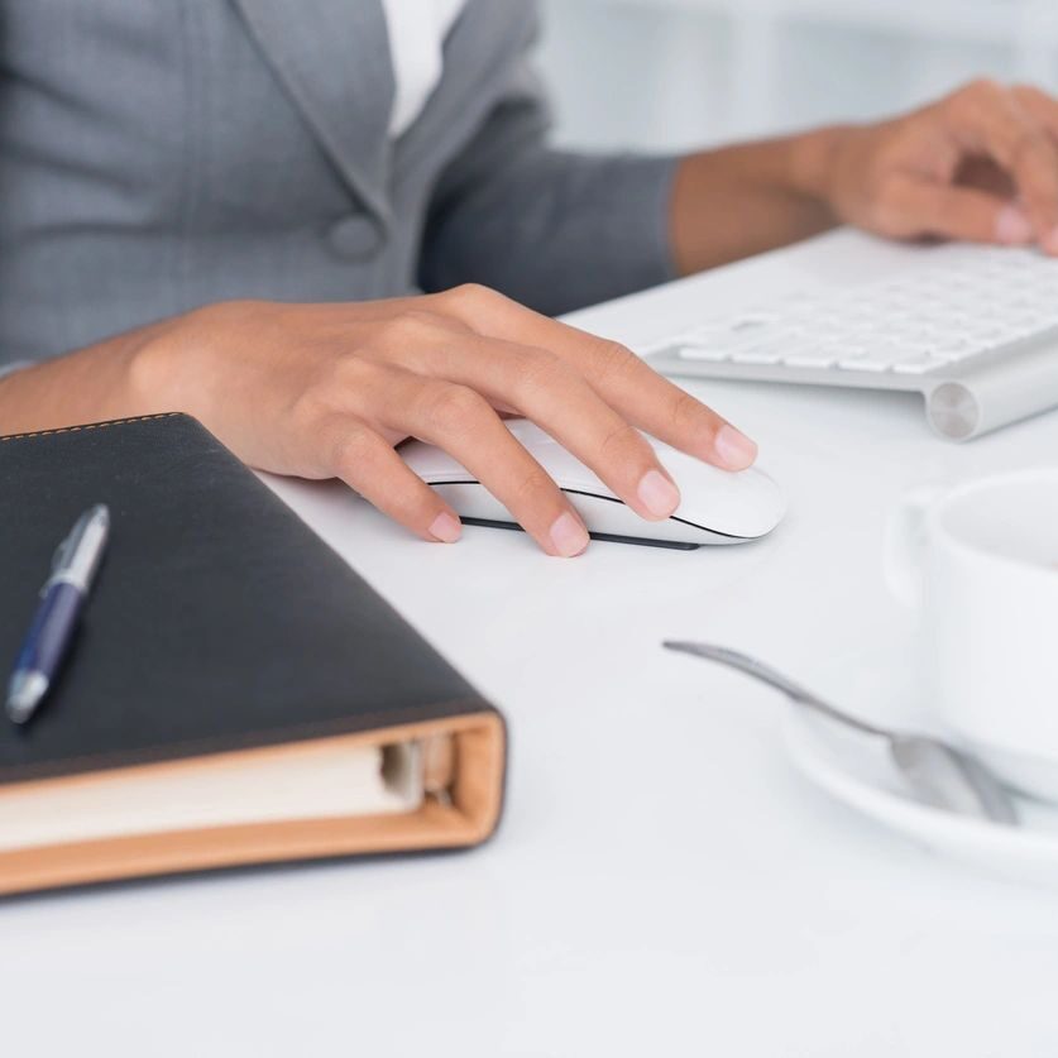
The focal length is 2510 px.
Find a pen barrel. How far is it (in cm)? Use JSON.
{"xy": [51, 630], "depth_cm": 54.9}
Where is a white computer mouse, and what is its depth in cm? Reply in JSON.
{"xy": [608, 513], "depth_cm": 70.1}
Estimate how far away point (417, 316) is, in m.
0.75
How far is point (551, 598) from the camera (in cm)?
66.8
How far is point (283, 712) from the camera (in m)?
0.53
